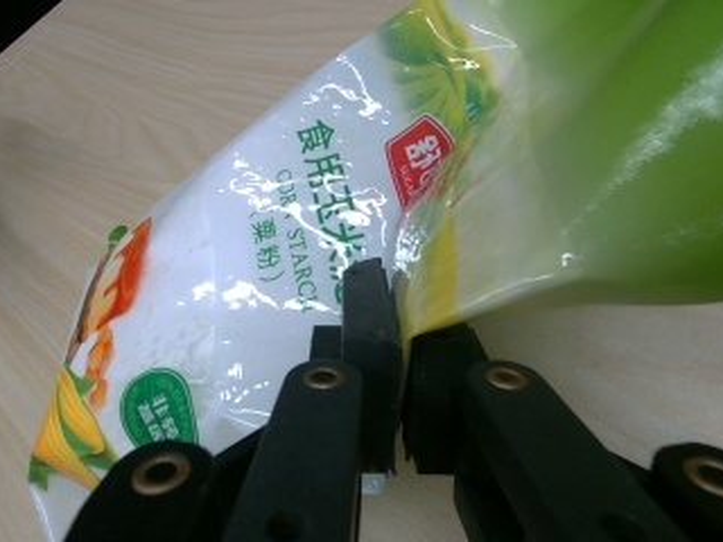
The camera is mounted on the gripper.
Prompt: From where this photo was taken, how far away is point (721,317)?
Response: Close to 14.5 cm.

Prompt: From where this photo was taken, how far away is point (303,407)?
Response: Close to 6.6 cm.

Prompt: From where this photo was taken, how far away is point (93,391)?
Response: Close to 13.9 cm.

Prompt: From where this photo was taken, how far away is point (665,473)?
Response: Close to 5.8 cm.

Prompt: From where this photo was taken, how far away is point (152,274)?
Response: Close to 15.0 cm.

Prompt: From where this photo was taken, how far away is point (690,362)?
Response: Close to 14.1 cm.

